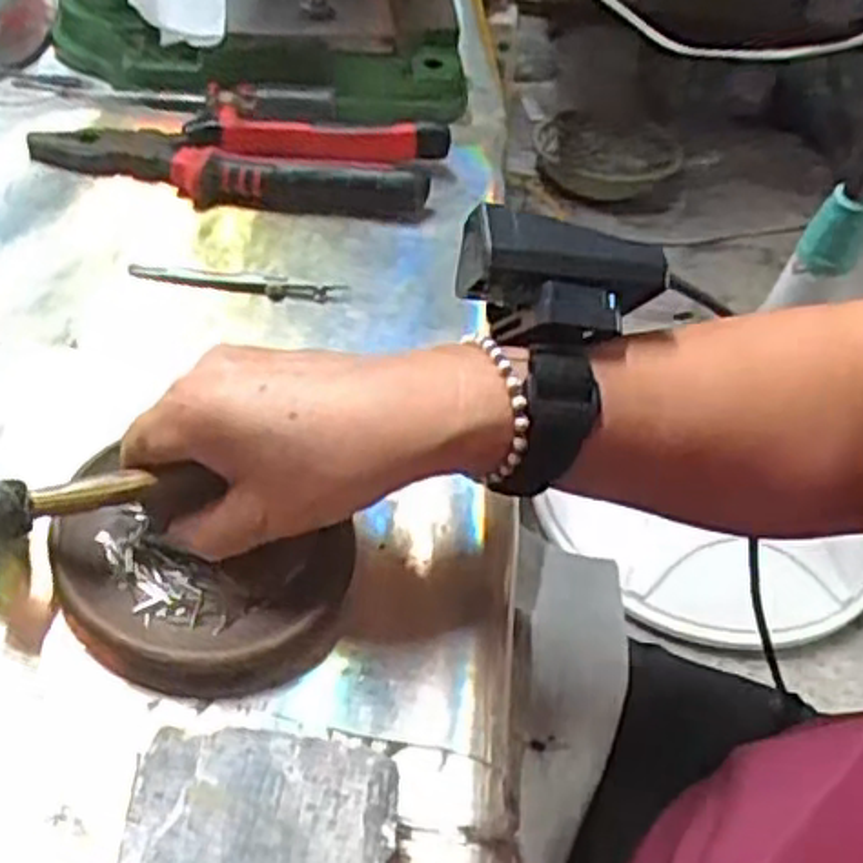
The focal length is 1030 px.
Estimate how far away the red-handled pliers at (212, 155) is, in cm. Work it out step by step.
Opposite edges: (26, 137), (428, 198)
Real span parallel to the image plane: about 22.0 cm
Span in the image = sqrt((428 - 26)^2 + (198 - 137)^2) = 407 px
Distance from the camera = focal length * real span / span in the image = 1030 * 22.0 / 407 = 55.7 cm
